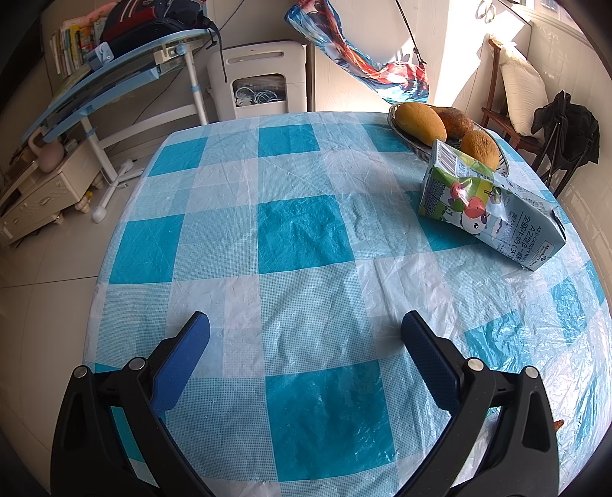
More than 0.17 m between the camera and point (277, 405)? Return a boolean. false
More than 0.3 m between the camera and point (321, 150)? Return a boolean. false
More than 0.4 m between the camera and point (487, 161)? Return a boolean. false
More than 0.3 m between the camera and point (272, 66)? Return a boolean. true
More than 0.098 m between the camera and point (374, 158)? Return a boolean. true
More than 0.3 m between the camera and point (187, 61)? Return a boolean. true
